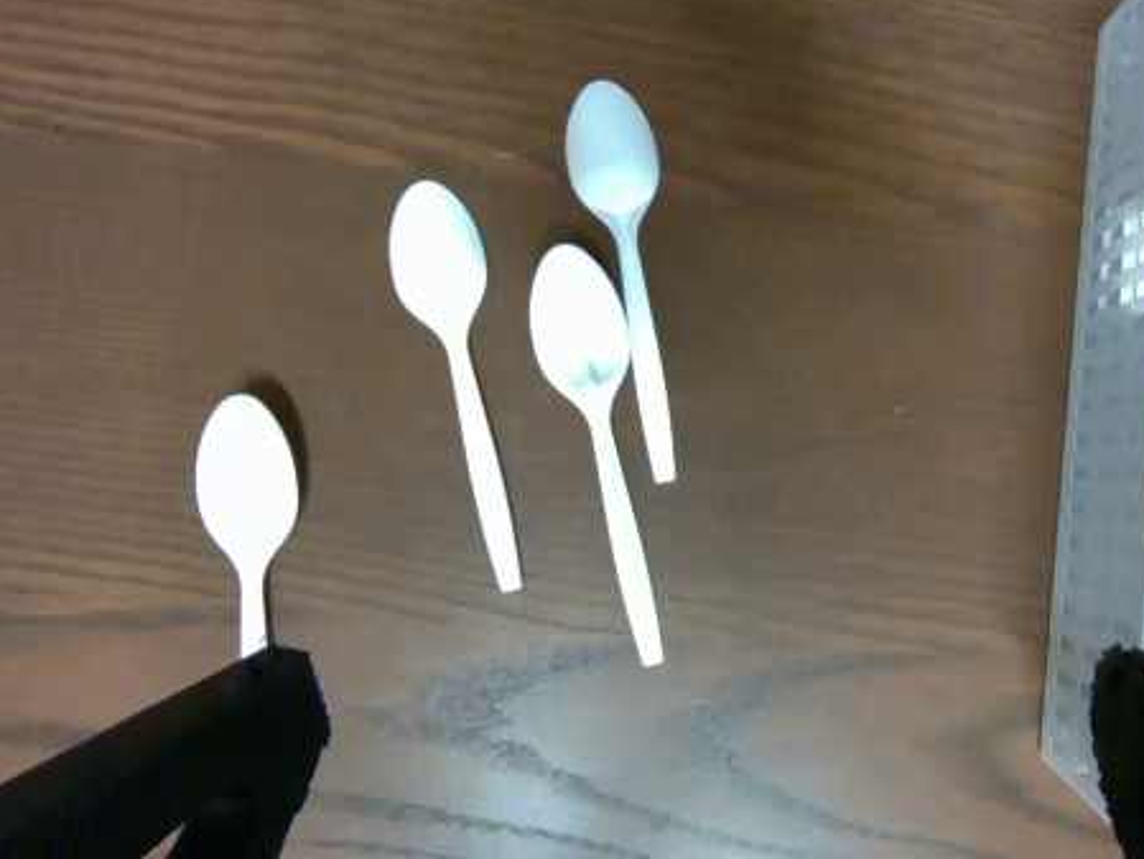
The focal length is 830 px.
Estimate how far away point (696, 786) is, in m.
0.326
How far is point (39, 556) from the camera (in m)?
0.316
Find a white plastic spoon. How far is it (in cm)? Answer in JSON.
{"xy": [615, 169], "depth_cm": 33.6}
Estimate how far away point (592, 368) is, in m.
0.330
